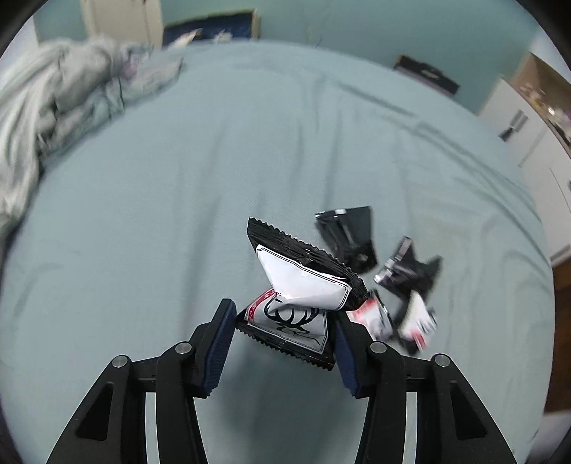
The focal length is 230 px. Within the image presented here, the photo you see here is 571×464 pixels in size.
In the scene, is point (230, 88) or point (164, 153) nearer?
point (164, 153)

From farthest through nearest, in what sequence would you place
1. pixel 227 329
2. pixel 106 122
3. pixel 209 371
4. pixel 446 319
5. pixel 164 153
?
1. pixel 106 122
2. pixel 164 153
3. pixel 446 319
4. pixel 227 329
5. pixel 209 371

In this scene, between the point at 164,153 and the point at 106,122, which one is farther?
the point at 106,122

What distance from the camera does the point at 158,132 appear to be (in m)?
0.275

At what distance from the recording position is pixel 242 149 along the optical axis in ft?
0.864

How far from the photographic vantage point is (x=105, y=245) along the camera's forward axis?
0.629 feet

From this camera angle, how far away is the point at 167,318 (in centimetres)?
17.0

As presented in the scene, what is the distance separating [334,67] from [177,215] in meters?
0.481

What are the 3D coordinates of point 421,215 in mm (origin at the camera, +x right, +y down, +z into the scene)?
(169, -23, 245)

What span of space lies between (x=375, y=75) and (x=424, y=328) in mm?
562

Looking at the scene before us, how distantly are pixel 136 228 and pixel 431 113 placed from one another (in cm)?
58.6

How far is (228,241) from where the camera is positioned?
20.8 centimetres

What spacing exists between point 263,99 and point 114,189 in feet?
0.856

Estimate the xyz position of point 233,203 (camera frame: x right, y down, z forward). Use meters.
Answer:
(-0.053, -0.030, 0.227)

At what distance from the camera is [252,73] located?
0.373 metres

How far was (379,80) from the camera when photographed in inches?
16.52

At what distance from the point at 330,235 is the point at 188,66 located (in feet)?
1.724

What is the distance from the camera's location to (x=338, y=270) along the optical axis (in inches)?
4.12

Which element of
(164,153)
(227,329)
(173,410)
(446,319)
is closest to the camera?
(173,410)

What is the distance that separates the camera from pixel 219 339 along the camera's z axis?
0.274 ft

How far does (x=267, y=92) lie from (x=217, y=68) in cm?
17.9

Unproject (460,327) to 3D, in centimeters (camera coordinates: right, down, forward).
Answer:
(20.4, 10.5, 18.5)

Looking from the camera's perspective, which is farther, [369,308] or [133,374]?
[369,308]
